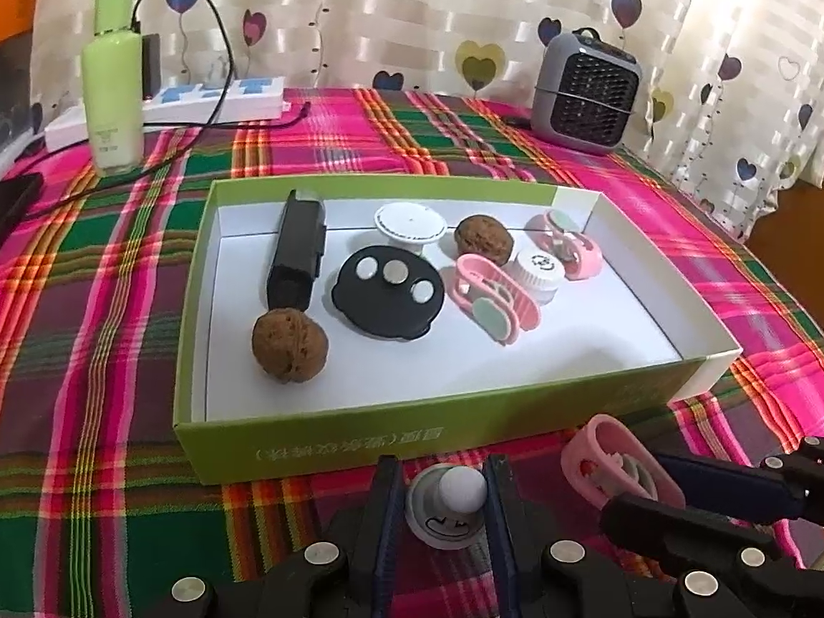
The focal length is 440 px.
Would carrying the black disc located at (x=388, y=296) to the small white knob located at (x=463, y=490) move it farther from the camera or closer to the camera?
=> Closer.
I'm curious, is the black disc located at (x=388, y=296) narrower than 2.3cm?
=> No.
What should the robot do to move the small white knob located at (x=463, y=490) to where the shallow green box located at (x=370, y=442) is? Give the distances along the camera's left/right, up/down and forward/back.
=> Left: 2.8cm, up: 0.8cm, forward: 2.3cm.
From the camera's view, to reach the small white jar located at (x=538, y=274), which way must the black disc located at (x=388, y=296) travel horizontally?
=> Right.
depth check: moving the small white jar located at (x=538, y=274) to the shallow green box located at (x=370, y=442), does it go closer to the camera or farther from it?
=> Closer.
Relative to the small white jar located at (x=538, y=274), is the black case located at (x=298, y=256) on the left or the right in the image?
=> Left.
